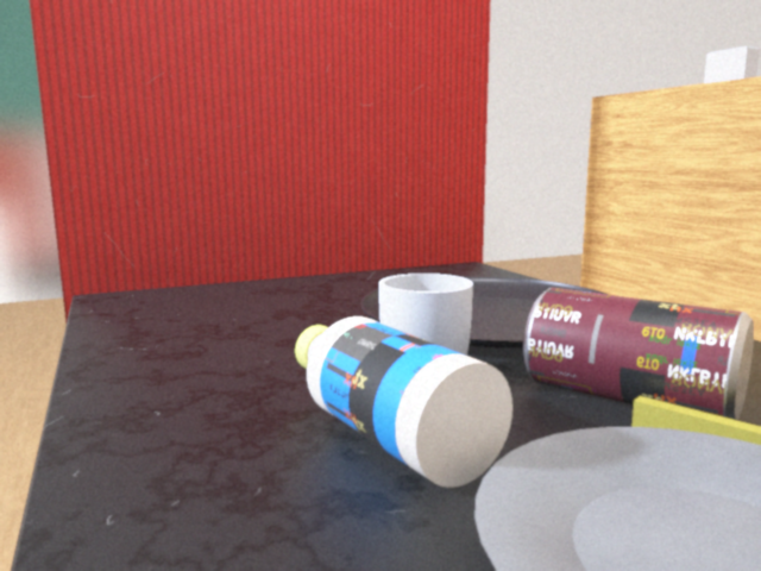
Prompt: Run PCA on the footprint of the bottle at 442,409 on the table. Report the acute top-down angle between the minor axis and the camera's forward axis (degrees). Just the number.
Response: 56

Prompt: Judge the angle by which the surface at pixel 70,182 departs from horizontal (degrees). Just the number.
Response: 90

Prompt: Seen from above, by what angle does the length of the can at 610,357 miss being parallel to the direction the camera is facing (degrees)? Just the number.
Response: 53

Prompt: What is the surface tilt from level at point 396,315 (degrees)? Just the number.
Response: 89

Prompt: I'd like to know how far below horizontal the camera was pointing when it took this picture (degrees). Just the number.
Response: 12

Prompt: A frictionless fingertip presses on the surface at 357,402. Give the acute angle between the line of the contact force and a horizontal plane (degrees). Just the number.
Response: 4

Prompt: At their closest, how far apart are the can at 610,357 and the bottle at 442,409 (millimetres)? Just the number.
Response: 77

